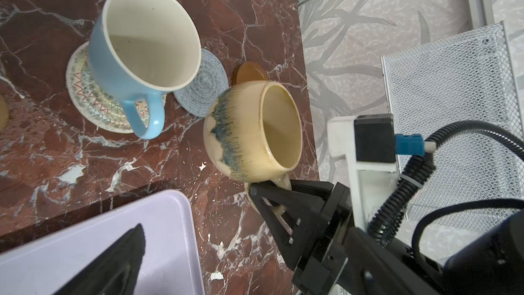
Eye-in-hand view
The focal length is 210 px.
To get my fingers lined up with the tray at column 12, row 264, which way and how far do I move sideways?
Answer:
left: 7.5 inches
State the distance between the gripper fingertips and the grey coaster at column 202, row 89.
Answer:
about 10.4 inches
If I want the fingers aimed exactly at the cream mug at column 250, row 128, how do I shift them without going forward?
Answer:
right: 0.3 inches; up: 0.1 inches
if the hand moves 8.5 inches straight ahead, does it still fall short of the cream mug at column 250, row 128
Answer:
no
would 3.2 inches of forward travel leave the gripper short of the tray at column 12, row 264
Answer:
no
